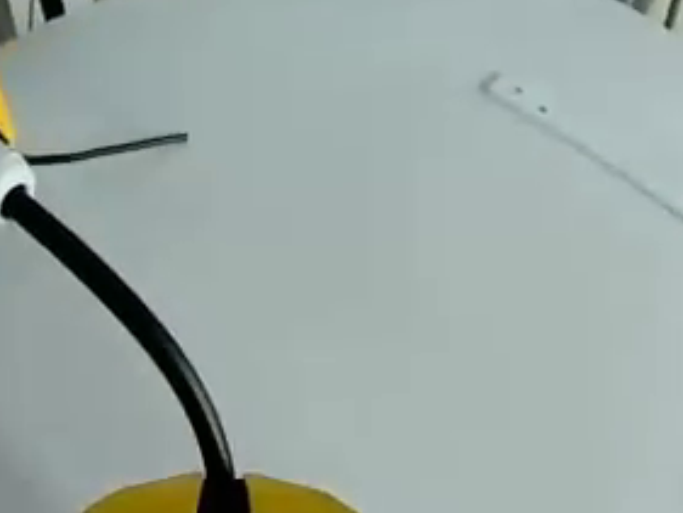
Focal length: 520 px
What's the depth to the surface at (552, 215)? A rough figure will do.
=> Approximately 374 mm.
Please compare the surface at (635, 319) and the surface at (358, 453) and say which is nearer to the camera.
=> The surface at (358, 453).
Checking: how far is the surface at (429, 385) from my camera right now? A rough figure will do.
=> Approximately 272 mm.
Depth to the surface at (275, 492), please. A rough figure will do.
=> Approximately 98 mm.
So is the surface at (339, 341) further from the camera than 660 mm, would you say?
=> No.
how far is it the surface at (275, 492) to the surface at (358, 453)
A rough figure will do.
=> Approximately 155 mm.
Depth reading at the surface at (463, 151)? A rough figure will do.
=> Approximately 407 mm.
